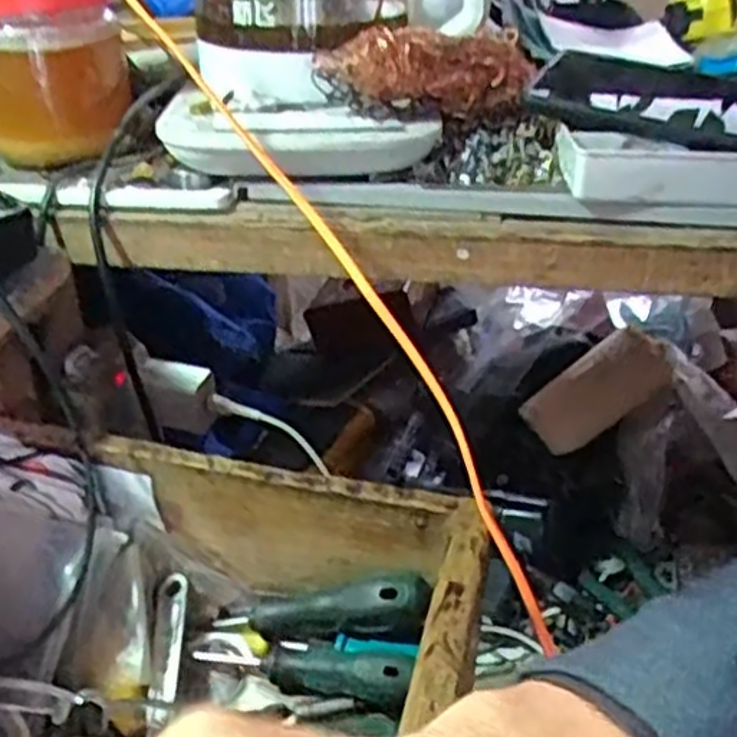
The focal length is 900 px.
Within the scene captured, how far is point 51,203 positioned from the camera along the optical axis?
528 mm

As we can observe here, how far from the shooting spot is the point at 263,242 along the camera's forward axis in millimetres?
509

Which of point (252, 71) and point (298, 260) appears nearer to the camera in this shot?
point (298, 260)

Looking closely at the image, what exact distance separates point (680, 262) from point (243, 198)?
242 millimetres

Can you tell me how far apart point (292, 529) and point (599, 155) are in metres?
0.25

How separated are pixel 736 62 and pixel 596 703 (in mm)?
478

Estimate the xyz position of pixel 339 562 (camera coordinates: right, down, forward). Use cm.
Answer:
(-1.5, 10.2, 47.8)

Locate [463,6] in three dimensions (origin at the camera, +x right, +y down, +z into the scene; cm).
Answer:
(5.9, -22.6, 56.2)

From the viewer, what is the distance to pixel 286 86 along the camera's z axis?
552 millimetres

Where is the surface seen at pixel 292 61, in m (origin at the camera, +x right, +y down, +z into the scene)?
(-0.045, -0.182, 0.534)

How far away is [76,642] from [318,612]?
0.12 metres

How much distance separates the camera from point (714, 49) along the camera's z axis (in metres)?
0.59

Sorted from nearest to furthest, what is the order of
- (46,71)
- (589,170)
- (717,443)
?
(589,170)
(46,71)
(717,443)

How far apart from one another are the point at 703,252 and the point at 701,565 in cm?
34.8

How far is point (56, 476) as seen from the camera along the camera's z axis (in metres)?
0.47

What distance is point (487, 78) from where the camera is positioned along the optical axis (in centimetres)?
52.4

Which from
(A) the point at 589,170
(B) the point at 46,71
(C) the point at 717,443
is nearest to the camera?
(A) the point at 589,170

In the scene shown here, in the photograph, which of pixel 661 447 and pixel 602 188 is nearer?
pixel 602 188

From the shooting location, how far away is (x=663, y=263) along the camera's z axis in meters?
0.47

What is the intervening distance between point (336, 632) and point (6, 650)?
15.9cm

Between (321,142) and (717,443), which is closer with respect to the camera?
(321,142)

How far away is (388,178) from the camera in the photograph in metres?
0.52

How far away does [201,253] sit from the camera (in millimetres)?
519
